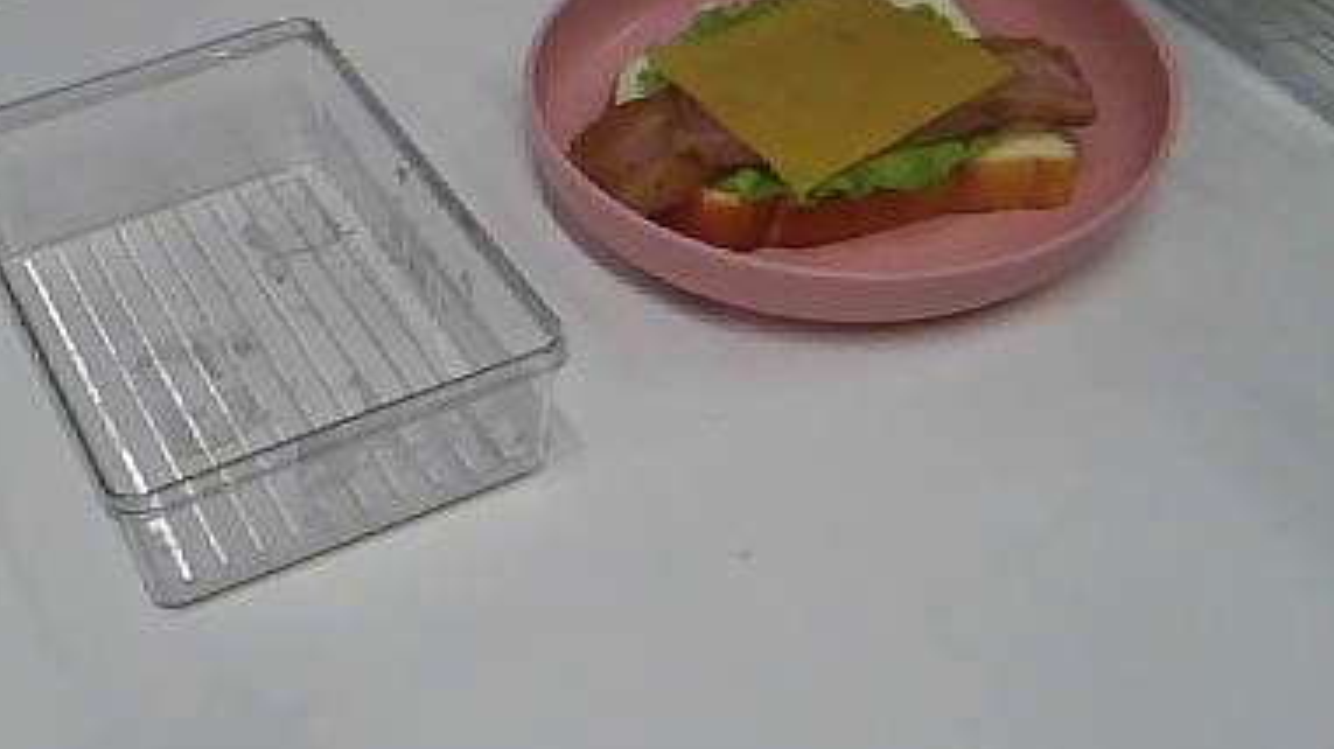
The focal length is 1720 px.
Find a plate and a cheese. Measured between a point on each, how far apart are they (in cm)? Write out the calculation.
Plate: pixel (936, 267), depth ≈ 54.2 cm
Cheese: pixel (821, 82), depth ≈ 55.1 cm
Difference in the image plane ≈ 6.9 cm
Depth difference = 55.1 - 54.2 = 0.9 cm
Distance = √(difference in the image plane² + depth difference²) = √(6.9² + 0.9²) = 7.0 cm
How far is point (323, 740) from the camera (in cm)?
44.3
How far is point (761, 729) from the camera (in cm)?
43.7
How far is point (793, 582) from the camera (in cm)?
46.9
